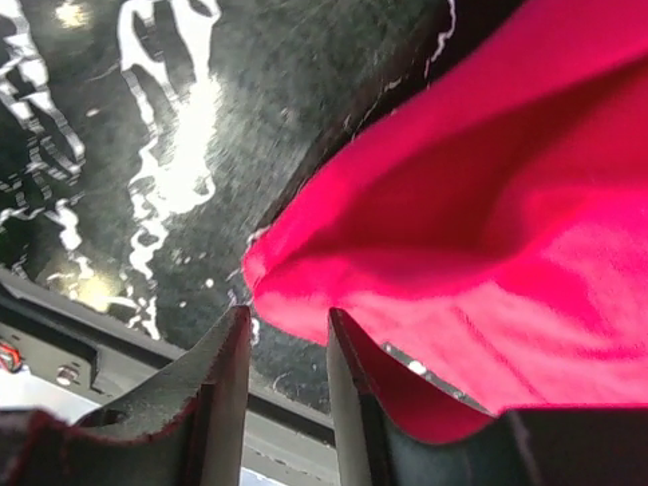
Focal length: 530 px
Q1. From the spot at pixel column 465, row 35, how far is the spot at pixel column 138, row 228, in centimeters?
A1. 14.0

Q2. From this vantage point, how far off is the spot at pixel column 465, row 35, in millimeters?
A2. 110

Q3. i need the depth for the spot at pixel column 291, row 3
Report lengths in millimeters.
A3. 114

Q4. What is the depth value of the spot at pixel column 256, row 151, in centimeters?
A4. 15.2

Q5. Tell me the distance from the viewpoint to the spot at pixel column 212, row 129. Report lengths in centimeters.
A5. 15.0

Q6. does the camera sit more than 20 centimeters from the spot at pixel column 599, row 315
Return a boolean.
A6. False

